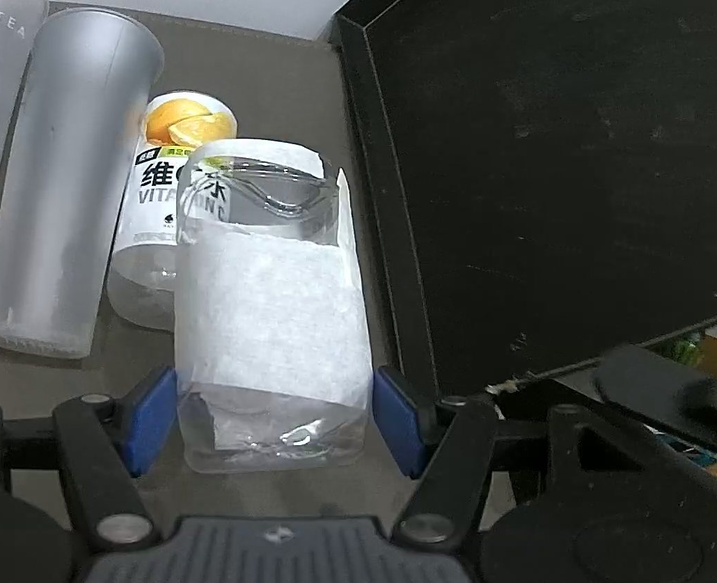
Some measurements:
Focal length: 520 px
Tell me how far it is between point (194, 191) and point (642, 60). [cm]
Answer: 25.4
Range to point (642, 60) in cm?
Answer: 24.4
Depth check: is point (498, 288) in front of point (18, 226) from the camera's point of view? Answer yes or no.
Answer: no
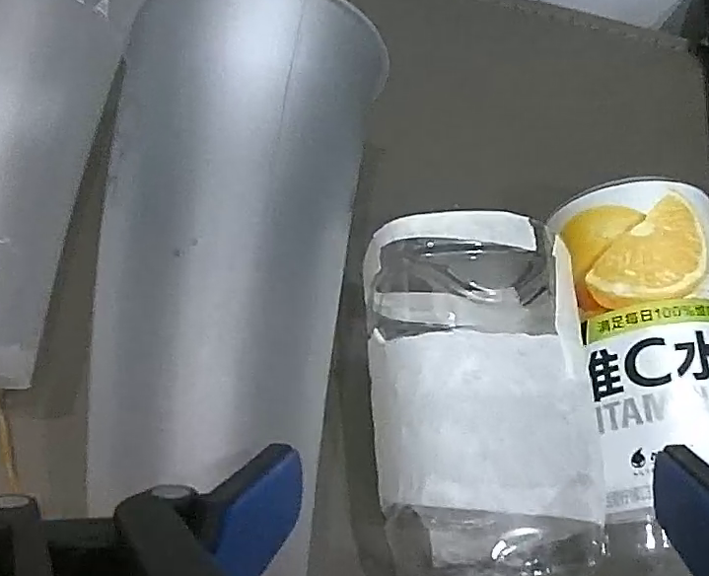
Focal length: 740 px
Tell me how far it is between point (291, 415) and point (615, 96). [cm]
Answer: 20.3
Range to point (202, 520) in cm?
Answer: 10.2
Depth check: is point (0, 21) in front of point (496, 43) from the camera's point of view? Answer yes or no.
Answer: yes
